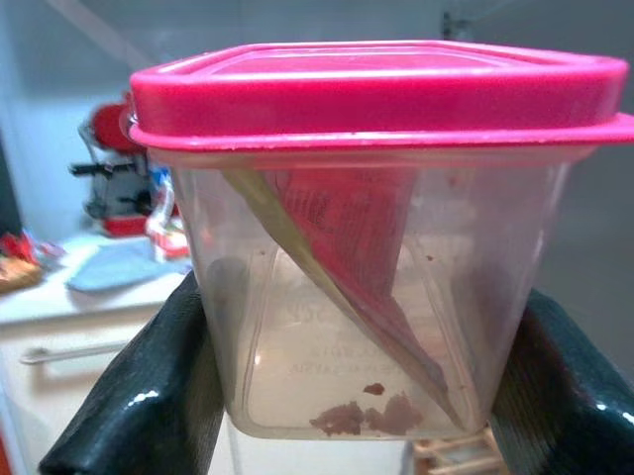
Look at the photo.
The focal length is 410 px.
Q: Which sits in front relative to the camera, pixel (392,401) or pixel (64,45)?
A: That would be pixel (392,401).
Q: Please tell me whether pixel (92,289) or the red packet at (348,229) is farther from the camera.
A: Pixel (92,289) sits farther back.
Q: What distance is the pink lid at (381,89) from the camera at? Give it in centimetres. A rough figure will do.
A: The pink lid at (381,89) sits about 5 centimeters away.
